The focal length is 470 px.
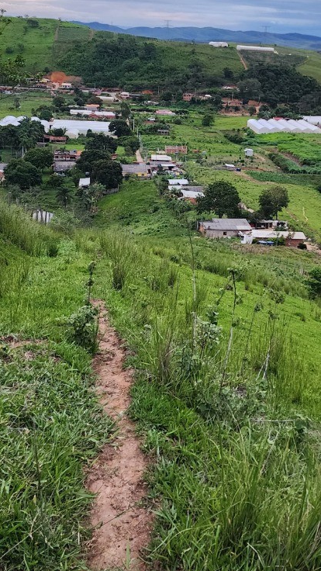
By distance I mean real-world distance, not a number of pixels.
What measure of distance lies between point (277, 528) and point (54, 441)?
157 centimetres

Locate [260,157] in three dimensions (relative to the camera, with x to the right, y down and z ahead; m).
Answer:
(13.31, -16.96, 60.04)

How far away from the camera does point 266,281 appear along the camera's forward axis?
559 inches

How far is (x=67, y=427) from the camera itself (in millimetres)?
3604

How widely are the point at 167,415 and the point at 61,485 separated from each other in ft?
3.72

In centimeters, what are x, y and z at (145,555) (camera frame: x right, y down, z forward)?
(-7, 143, 276)

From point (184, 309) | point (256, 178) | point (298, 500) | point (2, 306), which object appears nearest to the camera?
point (298, 500)

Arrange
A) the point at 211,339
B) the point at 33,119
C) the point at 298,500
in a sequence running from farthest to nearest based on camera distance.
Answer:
the point at 33,119 > the point at 211,339 > the point at 298,500

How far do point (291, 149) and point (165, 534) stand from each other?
225 feet

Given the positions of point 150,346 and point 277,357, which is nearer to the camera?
point 150,346

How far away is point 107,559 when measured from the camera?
2746mm

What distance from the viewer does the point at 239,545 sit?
8.53 ft

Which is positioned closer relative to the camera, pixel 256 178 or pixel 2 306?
pixel 2 306

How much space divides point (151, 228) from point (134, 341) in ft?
79.1

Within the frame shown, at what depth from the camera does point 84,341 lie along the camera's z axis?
5.14 m

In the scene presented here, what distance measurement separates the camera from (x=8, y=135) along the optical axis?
2201 inches

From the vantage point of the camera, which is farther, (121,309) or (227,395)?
(121,309)

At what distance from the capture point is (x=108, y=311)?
6420mm

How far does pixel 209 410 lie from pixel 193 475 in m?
0.93

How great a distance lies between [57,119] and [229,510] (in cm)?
7580

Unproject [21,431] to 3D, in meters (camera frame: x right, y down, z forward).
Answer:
(-0.94, 0.98, 3.46)

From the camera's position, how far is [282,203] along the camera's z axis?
135 ft

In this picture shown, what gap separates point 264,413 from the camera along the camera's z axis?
439cm
